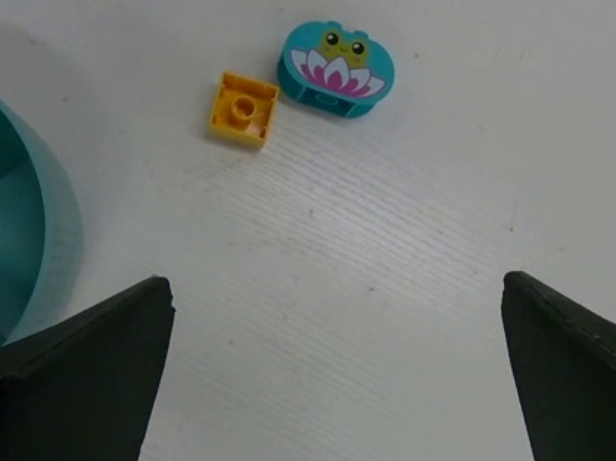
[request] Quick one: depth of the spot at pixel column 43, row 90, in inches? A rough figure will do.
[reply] Approx. 13 in.
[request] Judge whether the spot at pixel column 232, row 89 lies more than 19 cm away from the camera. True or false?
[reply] True.
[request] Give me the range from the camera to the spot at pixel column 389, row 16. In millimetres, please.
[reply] Approx. 356 mm.
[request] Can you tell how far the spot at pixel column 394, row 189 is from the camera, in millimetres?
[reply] Approx. 348 mm.
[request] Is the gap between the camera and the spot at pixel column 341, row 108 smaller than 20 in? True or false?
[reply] True.
